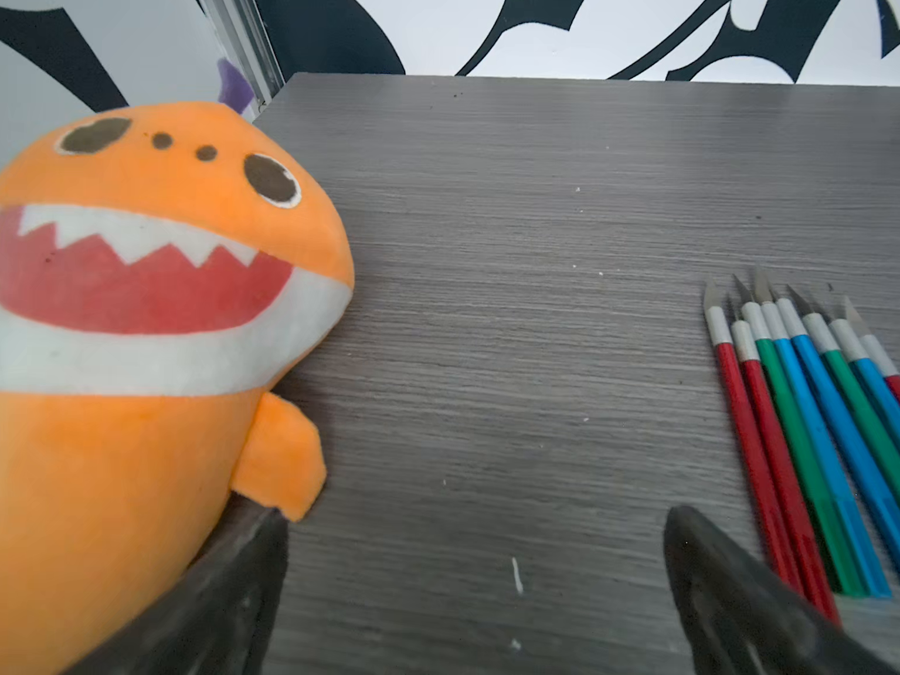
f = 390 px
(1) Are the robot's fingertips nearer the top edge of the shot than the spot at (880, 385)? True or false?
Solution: False.
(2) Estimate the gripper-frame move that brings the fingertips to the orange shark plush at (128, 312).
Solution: That's 0.101 m to the left, 0.035 m up and 0.042 m forward.
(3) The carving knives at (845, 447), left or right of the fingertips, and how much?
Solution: It's 0.152 m to the right.
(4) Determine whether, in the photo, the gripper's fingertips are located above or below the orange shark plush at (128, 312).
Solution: In the photo, the gripper's fingertips are below the orange shark plush at (128, 312).
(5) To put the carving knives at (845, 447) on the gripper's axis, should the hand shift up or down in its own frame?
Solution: In the gripper's frame, pointing straight at the carving knives at (845, 447) requires the gripper to move down.
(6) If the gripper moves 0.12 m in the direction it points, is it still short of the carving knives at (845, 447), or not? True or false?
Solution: False.
